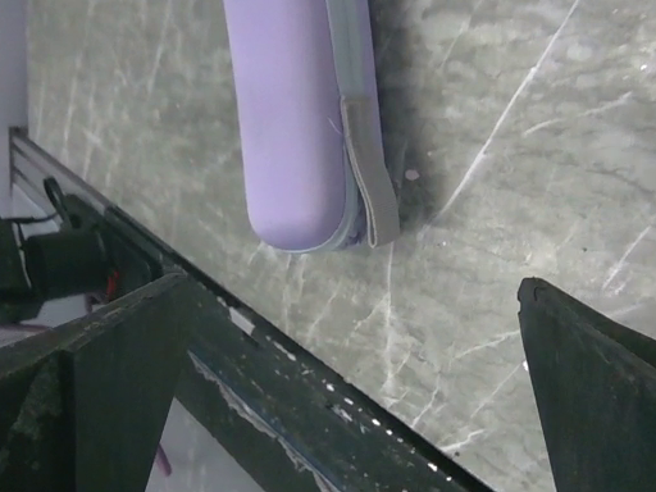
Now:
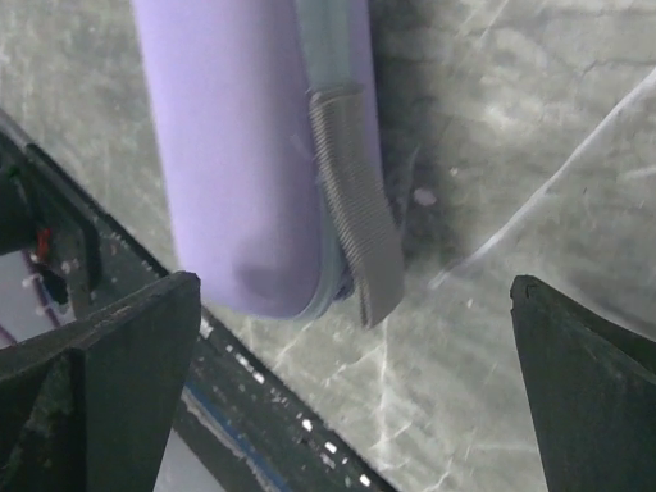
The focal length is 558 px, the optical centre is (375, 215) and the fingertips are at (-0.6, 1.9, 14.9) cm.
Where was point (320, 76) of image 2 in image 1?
[346, 89]
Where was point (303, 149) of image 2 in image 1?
[335, 127]
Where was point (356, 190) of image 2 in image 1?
[368, 158]
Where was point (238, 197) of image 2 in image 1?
[295, 161]
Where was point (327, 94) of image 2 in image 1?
[350, 98]
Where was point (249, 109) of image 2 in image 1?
[304, 106]
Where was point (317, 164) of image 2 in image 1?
[344, 138]
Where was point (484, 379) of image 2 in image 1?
[457, 298]
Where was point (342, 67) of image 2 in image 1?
[359, 85]
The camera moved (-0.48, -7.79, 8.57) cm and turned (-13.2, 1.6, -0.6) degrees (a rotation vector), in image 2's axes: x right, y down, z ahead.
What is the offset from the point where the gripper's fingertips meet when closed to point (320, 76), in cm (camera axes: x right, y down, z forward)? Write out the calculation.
In image 1: (346, 89)
Lens distortion: small
Corrected for the turn = (346, 89) rotated by (13.2, -1.6, 0.6) degrees = (329, -57)
Disparity in y = -57 - 76 = -133 px
Pixels from centre = -57 - 215 = -272 px
Depth = (focal length * move down - pixels from centre * move ahead) / disparity = (558 * (-7.79) - (-272) * 8.57) / (-133) = (-4346.82 - (-2331.04)) / (-133) = -2015.78 / (-133) = 15.2 cm
Right of the camera = (x - centre x) * depth / focal length = (320 - 375) * 15.2 / 558 = -1.5 cm
Down from the camera = (y - centre y) * depth / focal length = (76 - 215) * 15.2 / 558 = -3.8 cm
Offset = (right, down, depth) - fingertips = (-1.5, -3.8, 15.2) - (-0.6, 1.9, 14.9) = (-0.9, -5.7, 0.3) cm
Between the fingers? no
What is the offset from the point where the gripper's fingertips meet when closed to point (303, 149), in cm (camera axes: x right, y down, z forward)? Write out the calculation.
In image 1: (335, 127)
Lens distortion: small
Corrected for the turn = (335, 127) rotated by (13.2, -1.6, 0.6) degrees = (318, -13)
Disparity in y = -13 - 149 = -162 px
Pixels from centre = -13 - 215 = -228 px
Depth = (focal length * move down - pixels from centre * move ahead) / disparity = (558 * (-7.79) - (-228) * 8.57) / (-162) = (-4346.82 - (-1953.96)) / (-162) = -2392.86 / (-162) = 14.8 cm
Right of the camera = (x - centre x) * depth / focal length = (303 - 375) * 14.8 / 558 = -1.9 cm
Down from the camera = (y - centre y) * depth / focal length = (149 - 215) * 14.8 / 558 = -1.8 cm
Offset = (right, down, depth) - fingertips = (-1.9, -1.8, 14.8) - (-0.6, 1.9, 14.9) = (-1.3, -3.7, -0.1) cm
Between the fingers? no
